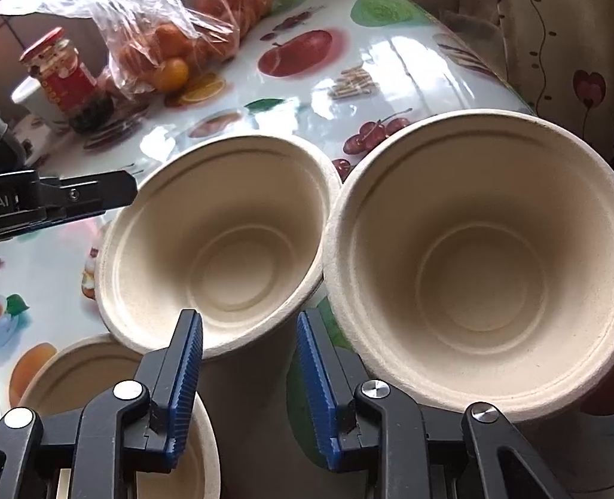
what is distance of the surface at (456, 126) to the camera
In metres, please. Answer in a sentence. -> I'd say 0.155 m.
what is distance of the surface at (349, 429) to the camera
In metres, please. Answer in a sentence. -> I'd say 0.073 m.
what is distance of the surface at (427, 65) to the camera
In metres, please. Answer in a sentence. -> I'd say 0.255 m.
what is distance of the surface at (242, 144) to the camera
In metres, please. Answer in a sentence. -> I'd say 0.197 m.
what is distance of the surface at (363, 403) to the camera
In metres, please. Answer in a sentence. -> I'd say 0.077 m.
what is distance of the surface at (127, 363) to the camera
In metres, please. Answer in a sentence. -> I'd say 0.151 m.
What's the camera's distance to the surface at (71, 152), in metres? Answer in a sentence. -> I'd say 0.370 m.
